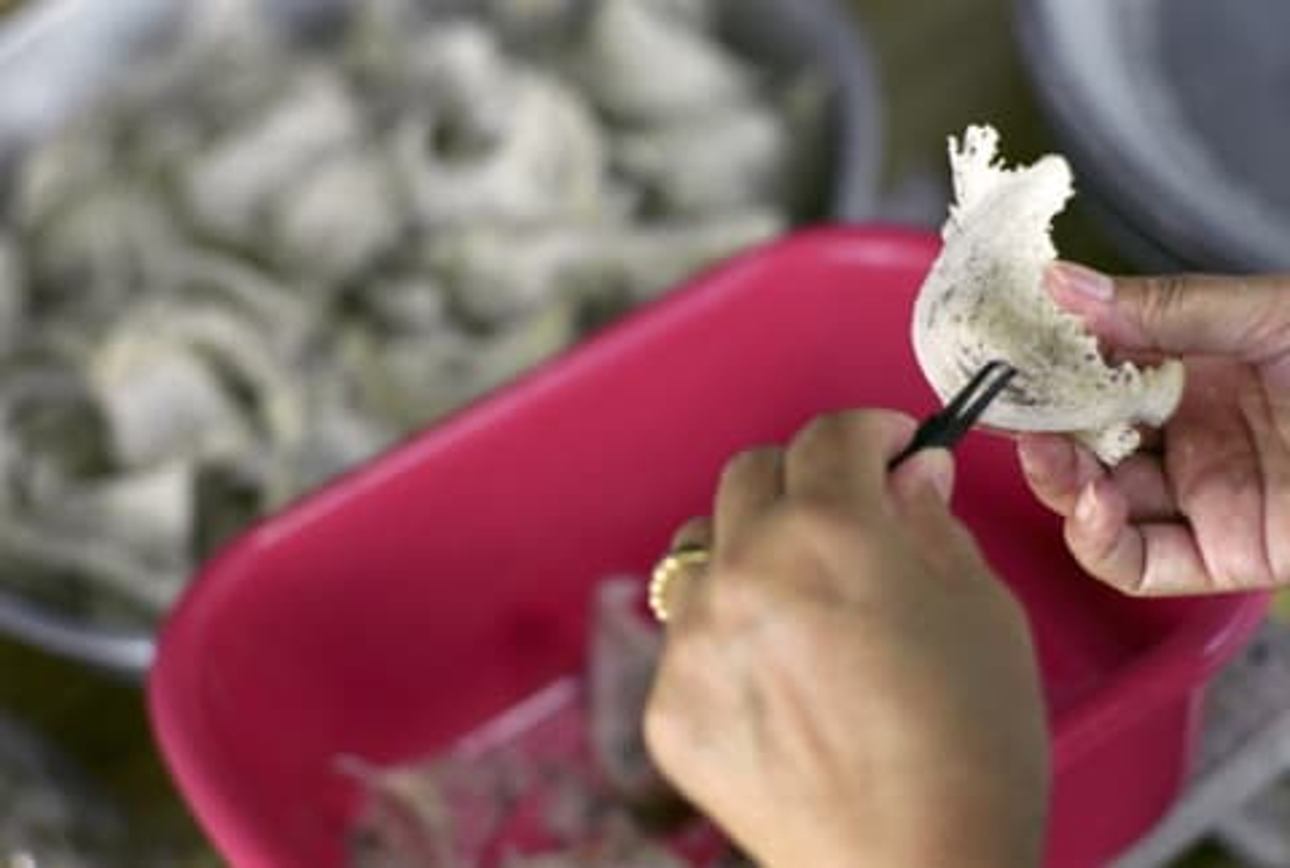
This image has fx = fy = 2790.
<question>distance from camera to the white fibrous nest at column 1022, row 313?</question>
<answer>It's about 65.7 cm away.</answer>
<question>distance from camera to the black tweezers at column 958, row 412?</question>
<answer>It's about 64.2 cm away.</answer>
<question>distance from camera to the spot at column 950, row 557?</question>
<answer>It's about 61.3 cm away.</answer>
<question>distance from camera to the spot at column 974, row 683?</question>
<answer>It's about 59.3 cm away.</answer>
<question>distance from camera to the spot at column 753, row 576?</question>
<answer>It's about 60.2 cm away.</answer>
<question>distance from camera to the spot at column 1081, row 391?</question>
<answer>It's about 66.2 cm away.</answer>
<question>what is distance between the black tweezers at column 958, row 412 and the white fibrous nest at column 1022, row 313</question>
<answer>About 3.3 cm, straight-line.</answer>
